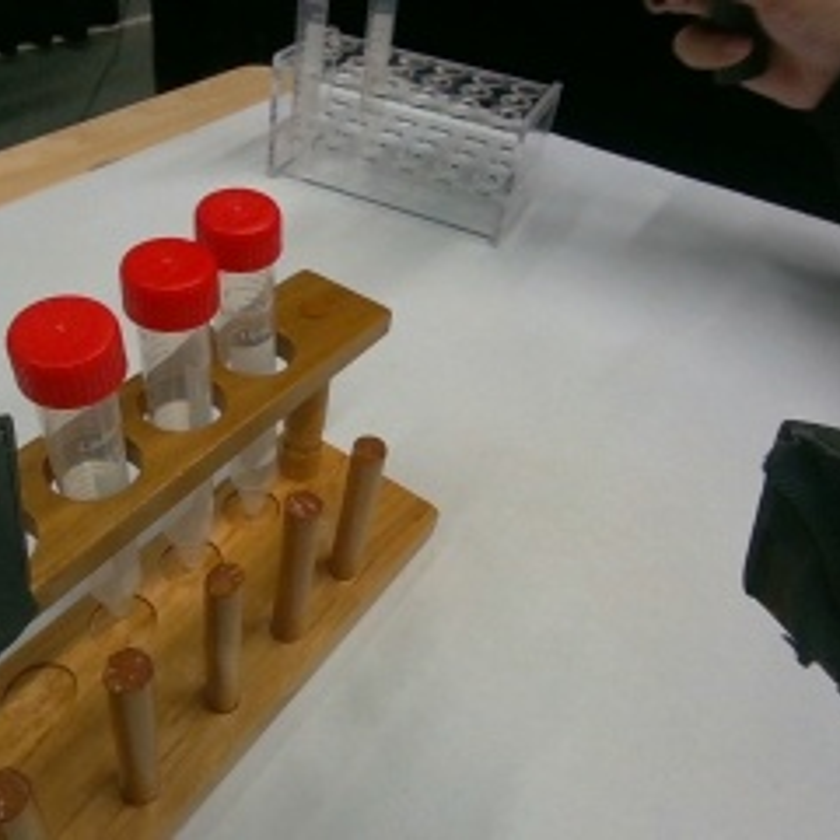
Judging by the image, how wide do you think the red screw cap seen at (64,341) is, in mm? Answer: ~20 millimeters
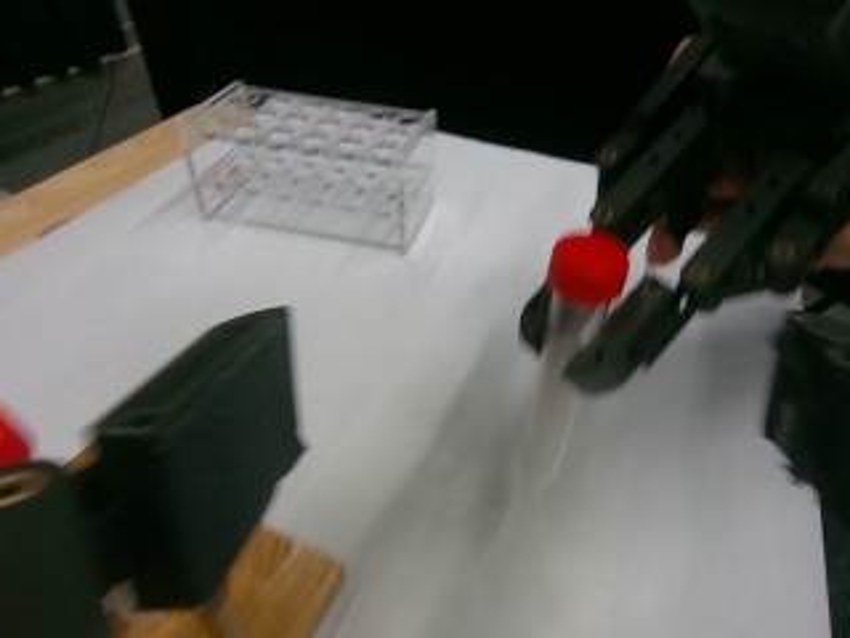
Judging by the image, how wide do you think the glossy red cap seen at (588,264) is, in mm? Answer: ~21 millimeters
